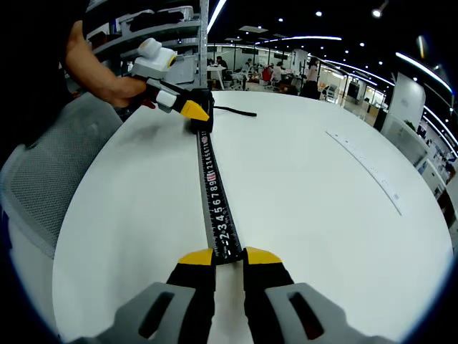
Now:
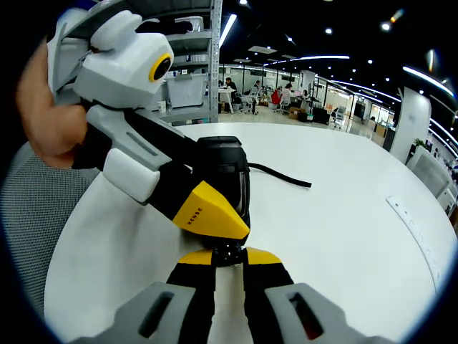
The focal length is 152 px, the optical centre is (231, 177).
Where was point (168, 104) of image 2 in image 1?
hidden
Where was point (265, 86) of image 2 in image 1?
[256, 63]
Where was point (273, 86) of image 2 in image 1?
[264, 63]
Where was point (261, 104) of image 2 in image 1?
[252, 81]
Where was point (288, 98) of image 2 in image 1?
[278, 75]
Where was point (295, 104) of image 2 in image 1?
[286, 81]
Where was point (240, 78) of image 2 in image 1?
[231, 56]
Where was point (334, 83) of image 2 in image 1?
[327, 63]
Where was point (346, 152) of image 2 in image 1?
[303, 108]
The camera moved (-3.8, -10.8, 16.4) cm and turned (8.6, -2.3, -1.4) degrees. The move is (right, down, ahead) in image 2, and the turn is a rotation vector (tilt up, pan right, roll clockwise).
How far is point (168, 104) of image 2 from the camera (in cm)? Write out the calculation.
Same point in image 1: hidden, so can't triangulate
Estimated depth ~ 101.9 cm
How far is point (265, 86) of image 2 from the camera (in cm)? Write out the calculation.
Same point in image 1: (256, 63)
Lens distortion: too large to triangulate
Estimated depth ~ 509.7 cm
